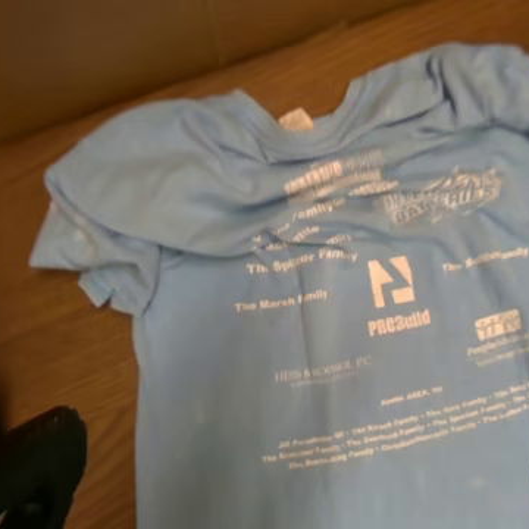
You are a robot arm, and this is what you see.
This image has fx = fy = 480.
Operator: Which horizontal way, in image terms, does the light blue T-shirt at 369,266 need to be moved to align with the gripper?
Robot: left
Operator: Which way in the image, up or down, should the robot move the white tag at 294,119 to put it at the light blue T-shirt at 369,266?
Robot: down
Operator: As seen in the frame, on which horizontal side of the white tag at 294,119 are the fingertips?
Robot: right
